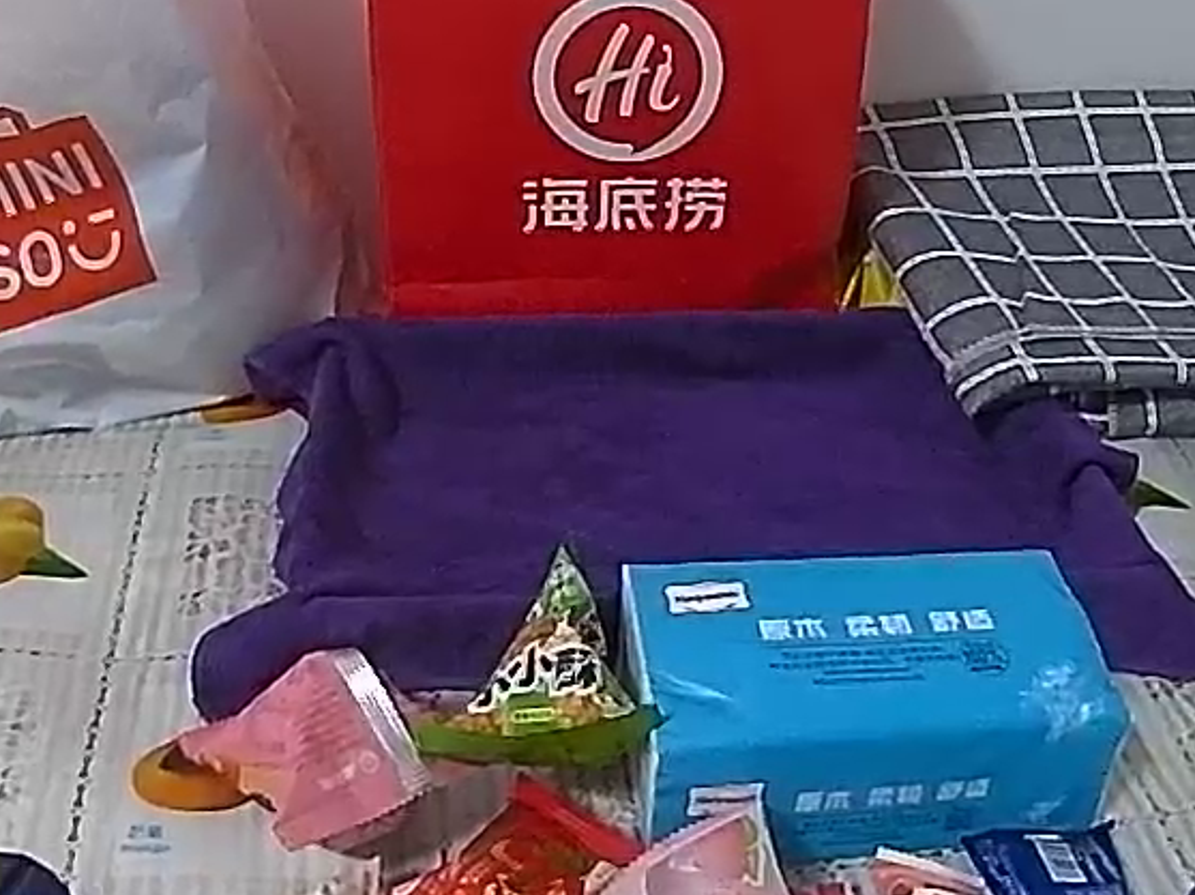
Depth comparison of the blue tissue pack at column 887, row 698 and the white Miniso bag at column 28, row 144: the farther is the white Miniso bag.
The blue tissue pack at column 887, row 698 has a width of 3.8 inches.
In the real scene, the white Miniso bag at column 28, row 144 and the blue tissue pack at column 887, row 698 are separated by 16.1 inches, point to point.
